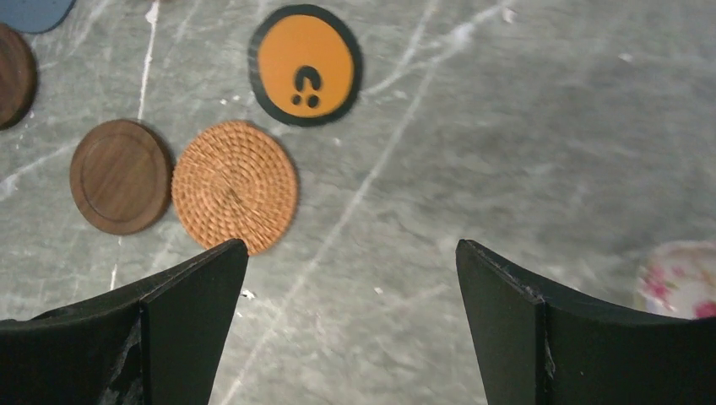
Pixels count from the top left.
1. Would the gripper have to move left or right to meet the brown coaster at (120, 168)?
Left.
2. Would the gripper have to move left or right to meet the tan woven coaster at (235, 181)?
Left.
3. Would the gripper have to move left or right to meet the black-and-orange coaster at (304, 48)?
Left.
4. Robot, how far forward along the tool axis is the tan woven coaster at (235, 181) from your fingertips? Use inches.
4.0 inches or so.
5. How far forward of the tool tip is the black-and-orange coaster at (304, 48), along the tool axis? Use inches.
That'd be 6.6 inches.
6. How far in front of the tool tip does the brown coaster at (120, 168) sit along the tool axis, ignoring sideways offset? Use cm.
Close to 12.0 centimeters.
